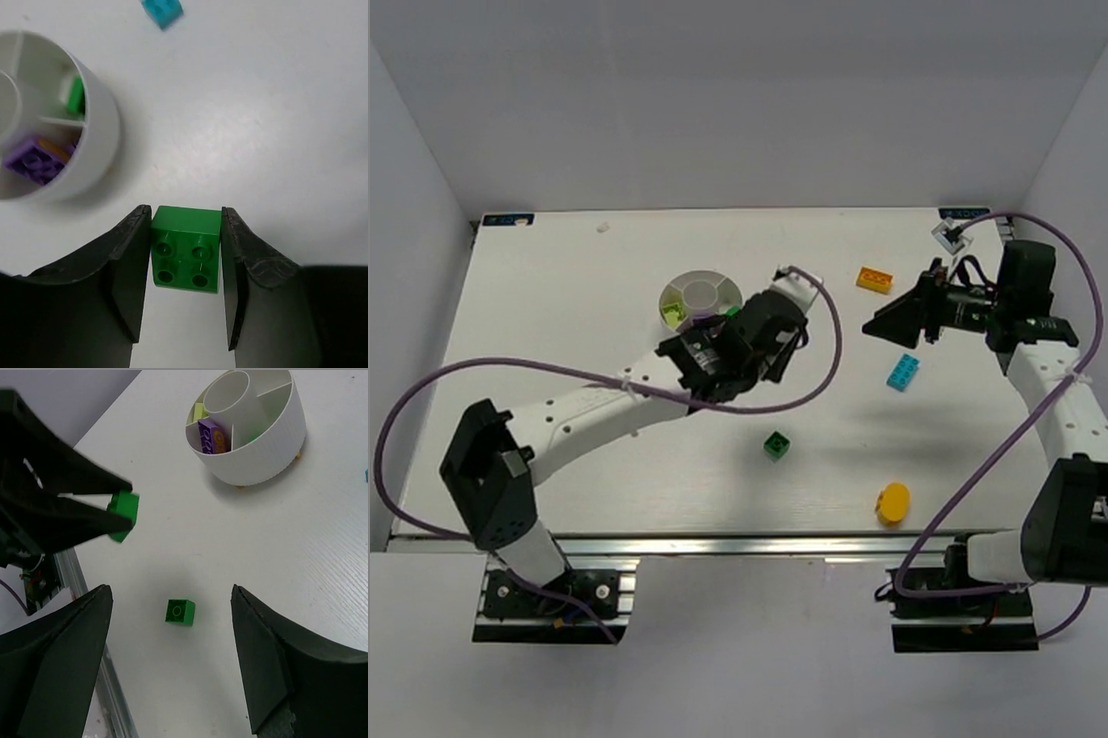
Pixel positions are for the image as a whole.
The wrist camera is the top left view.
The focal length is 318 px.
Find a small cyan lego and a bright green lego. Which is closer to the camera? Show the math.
Small cyan lego: pixel (162, 2), depth ≈ 33.3 cm
Bright green lego: pixel (187, 248), depth ≈ 13.7 cm
Depths: 13.7 < 33.3
Answer: bright green lego
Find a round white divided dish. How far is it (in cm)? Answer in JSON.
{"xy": [100, 135], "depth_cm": 28.0}
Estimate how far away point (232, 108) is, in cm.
33.5
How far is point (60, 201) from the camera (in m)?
0.355
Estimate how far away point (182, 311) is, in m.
0.329
